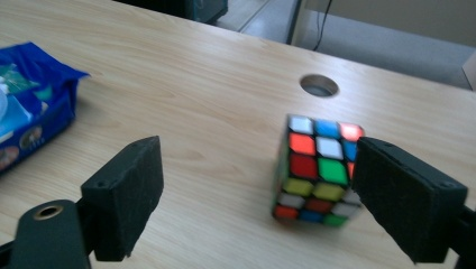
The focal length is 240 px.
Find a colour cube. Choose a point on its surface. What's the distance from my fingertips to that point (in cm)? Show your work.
Where the fingertips would meet: at (256, 148), depth ~ 11.2 cm
Colour cube: at (318, 170), depth ~ 15.1 cm
Ahead = object depth - fingertip depth = 15.1 - 11.2 = 3.9 cm
Right of the fingertips ~ 4.1 cm
Down from the fingertips ~ 1.6 cm
Distance = sqrt(ahead**2 + right**2 + down**2) = sqrt(3.9**2 + 4.1**2 + 1.6**2) = 5.9 cm
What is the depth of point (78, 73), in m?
0.228
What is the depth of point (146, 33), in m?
0.369
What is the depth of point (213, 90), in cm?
28.7
